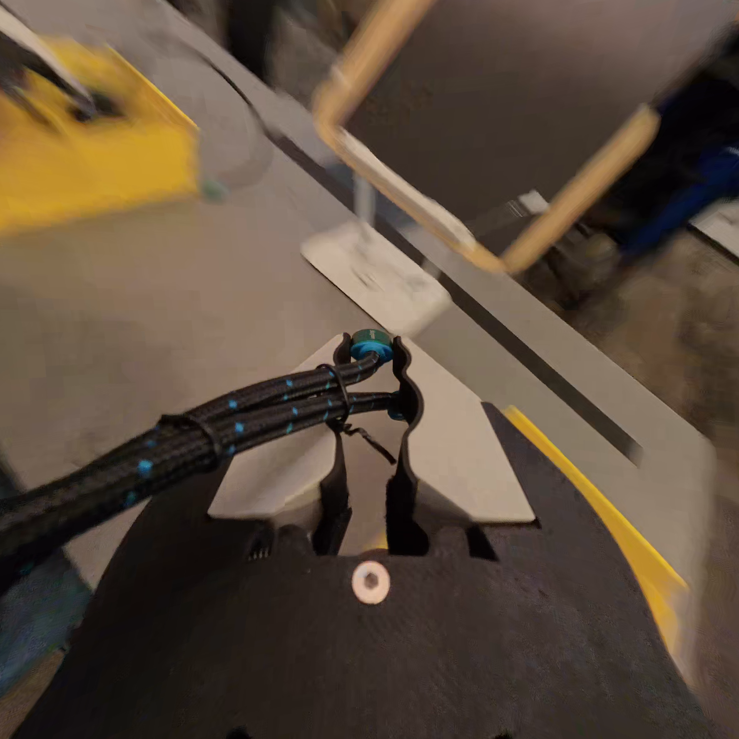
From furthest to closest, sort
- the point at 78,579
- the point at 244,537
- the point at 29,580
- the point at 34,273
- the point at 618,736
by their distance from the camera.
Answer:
the point at 34,273, the point at 78,579, the point at 29,580, the point at 244,537, the point at 618,736

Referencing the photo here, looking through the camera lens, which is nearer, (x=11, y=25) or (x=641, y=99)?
(x=11, y=25)

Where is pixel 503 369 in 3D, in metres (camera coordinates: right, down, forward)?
(0.221, 0.000, 0.513)

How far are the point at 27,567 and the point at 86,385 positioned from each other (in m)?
0.38

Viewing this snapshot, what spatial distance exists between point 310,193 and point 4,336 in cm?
49.7

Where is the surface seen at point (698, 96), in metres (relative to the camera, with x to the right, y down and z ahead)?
(1.323, -1.100, 1.247)

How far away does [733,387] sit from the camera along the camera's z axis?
202.3 cm

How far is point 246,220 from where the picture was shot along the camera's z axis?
516 millimetres

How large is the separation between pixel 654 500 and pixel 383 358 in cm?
57.4

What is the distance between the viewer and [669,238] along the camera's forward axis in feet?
4.89

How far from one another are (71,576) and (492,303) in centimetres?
68.0

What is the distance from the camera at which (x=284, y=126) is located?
2.326ft

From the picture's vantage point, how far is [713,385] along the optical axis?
196.6 centimetres

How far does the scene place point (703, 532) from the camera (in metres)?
0.46

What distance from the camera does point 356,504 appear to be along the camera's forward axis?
342 millimetres

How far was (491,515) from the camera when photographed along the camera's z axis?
64mm

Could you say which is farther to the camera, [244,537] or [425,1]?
[425,1]
